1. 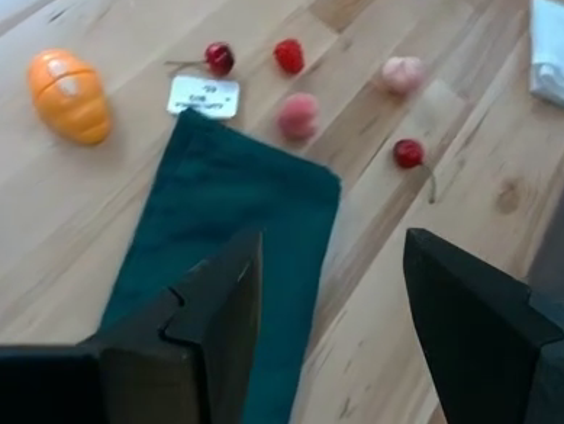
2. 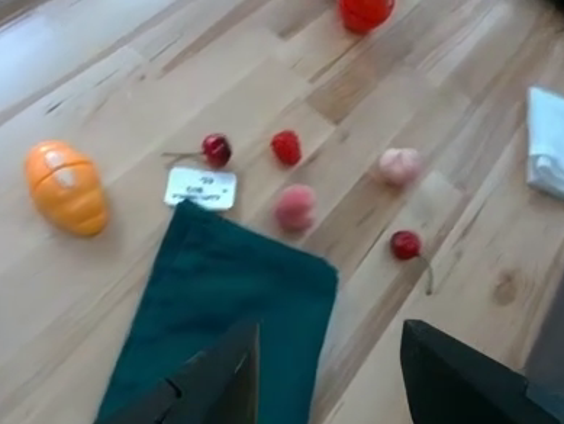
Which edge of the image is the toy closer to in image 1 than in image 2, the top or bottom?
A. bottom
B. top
B
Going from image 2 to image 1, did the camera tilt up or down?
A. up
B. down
B
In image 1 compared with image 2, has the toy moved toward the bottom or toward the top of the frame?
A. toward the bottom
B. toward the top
B
